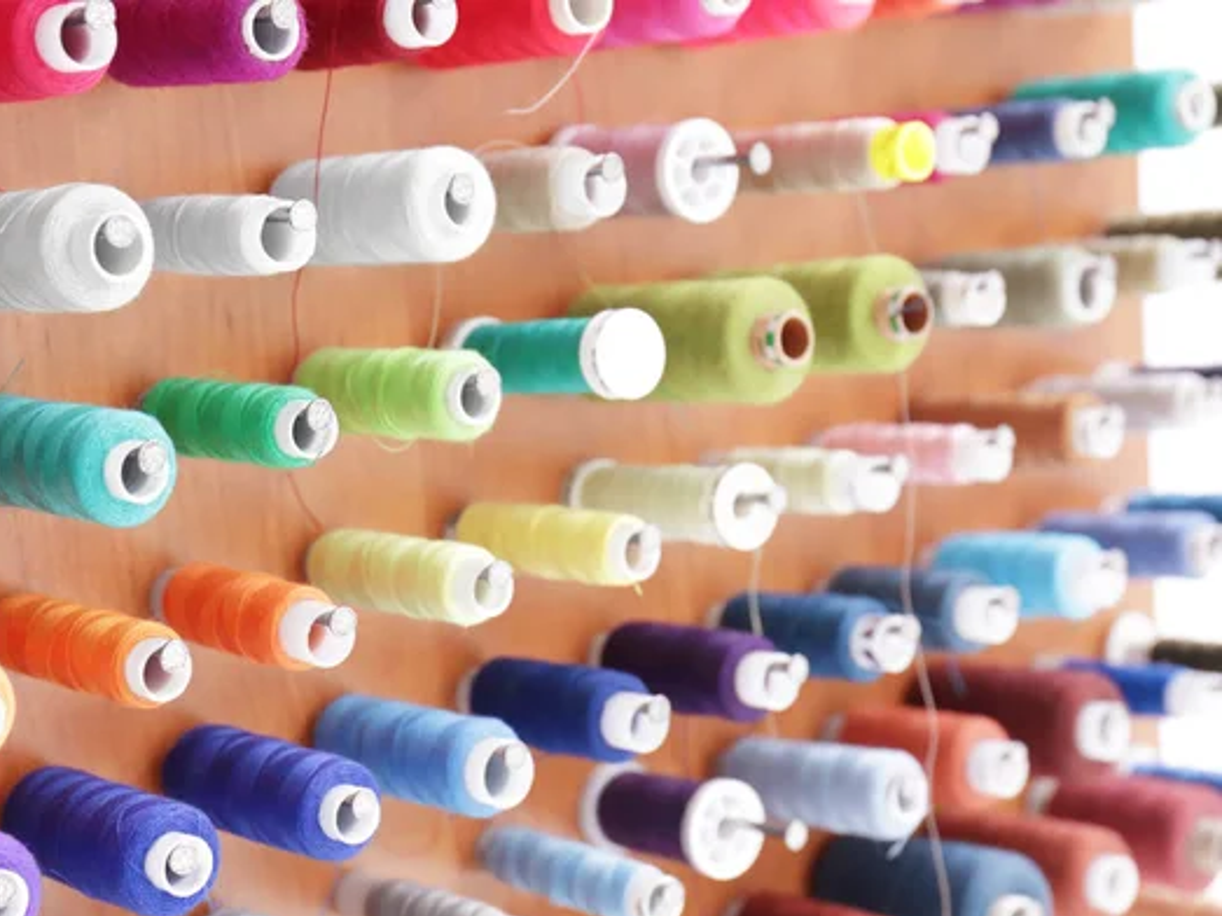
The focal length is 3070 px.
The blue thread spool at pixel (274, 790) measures 2.8 centimetres across.
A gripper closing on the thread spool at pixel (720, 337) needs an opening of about 3.6 centimetres.
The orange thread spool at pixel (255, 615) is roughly 2.2 centimetres across.
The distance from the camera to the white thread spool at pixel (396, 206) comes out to 81.2 centimetres.
